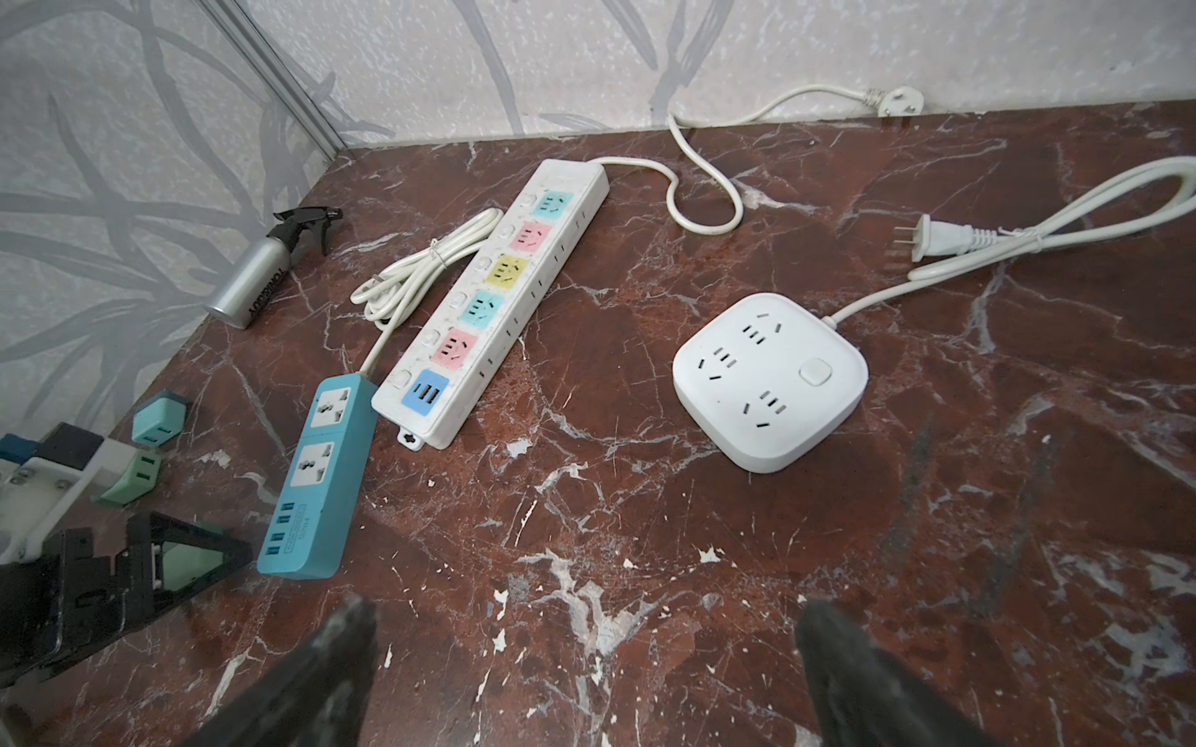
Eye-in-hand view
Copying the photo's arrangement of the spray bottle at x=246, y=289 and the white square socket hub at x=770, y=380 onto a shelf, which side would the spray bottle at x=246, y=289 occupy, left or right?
Left
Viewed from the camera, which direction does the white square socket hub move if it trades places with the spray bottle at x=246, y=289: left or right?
Left
